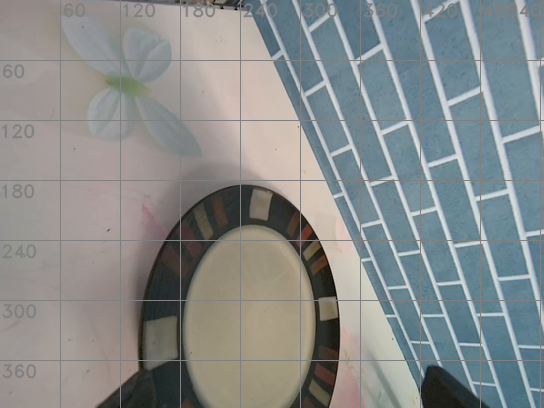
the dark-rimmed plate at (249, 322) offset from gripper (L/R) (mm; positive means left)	31
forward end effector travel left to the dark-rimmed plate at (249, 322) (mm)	116
